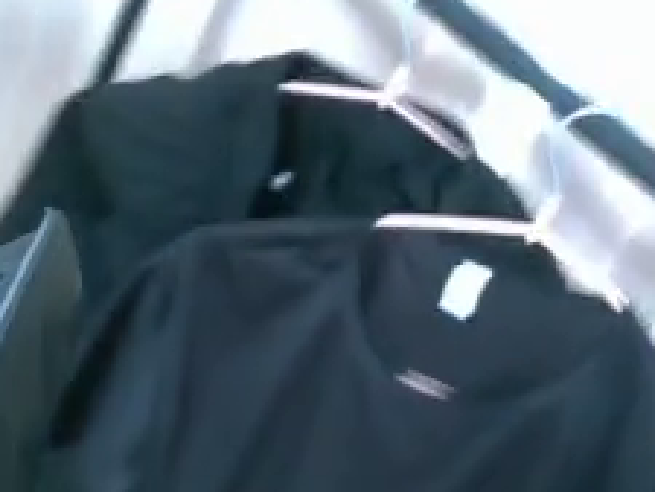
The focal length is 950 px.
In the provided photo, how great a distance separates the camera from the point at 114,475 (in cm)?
69.8

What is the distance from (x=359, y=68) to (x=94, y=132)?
0.32 meters

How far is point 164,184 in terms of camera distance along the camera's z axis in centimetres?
72.7

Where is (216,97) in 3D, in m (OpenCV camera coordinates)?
(-0.087, -0.115, 0.743)

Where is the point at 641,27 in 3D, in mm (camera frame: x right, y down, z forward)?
(258, -179, 771)

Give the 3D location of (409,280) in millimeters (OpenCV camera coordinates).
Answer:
(58, 25, 672)

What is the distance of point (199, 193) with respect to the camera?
0.73m

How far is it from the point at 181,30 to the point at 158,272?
54.1 centimetres

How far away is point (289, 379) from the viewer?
0.67 m

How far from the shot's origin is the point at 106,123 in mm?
730

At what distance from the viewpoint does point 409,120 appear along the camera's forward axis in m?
0.78

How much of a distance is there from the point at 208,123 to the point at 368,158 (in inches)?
5.46

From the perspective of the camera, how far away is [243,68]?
2.479 ft

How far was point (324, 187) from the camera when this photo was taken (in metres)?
0.78

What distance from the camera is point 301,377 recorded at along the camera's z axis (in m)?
0.67
